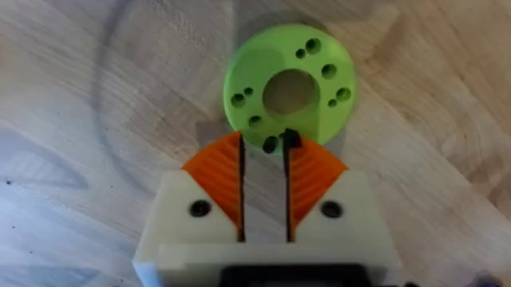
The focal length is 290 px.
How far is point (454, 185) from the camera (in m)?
0.264
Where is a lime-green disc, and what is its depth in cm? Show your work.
Pixel: (291, 47)
Edges: (223, 100), (355, 74)
Size in the image = √((355 - 223)² + (100 - 74)²) = 135 px
True size ≈ 9.0 cm
Depth = focal length · true size / size in the image = 290 · 9.0 / 135 = 19.3 cm
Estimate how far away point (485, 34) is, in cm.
21.8
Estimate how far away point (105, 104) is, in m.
0.211
